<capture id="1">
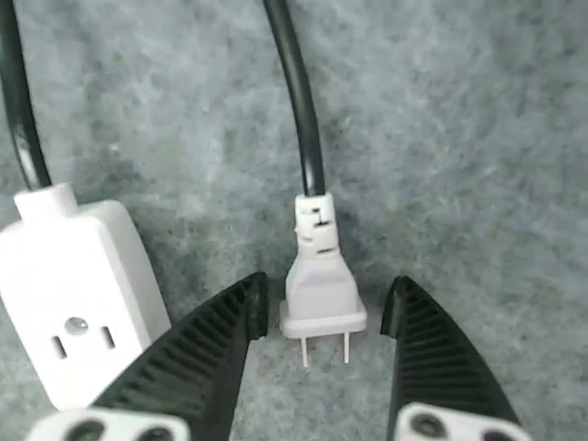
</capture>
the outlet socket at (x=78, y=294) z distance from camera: 98 millimeters
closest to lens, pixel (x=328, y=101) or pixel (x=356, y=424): pixel (x=328, y=101)
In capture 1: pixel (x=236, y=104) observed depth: 111 millimeters
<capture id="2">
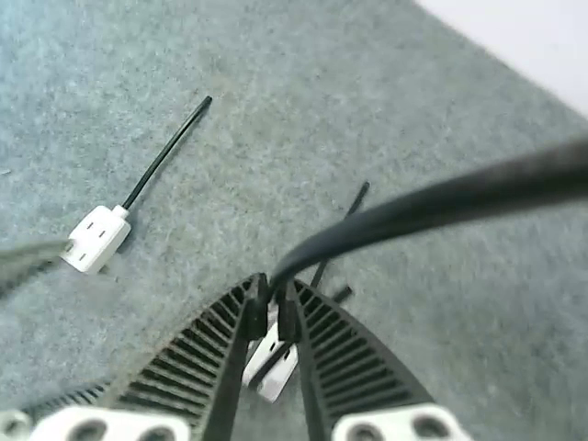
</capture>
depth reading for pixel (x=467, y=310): 331 millimeters
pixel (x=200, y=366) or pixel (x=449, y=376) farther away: pixel (x=449, y=376)
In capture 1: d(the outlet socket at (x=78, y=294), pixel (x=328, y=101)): 79 millimeters
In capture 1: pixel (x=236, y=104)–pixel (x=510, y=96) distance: 75 millimeters
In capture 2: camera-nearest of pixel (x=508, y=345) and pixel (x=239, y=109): pixel (x=508, y=345)
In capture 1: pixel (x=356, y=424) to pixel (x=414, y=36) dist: 118 millimeters
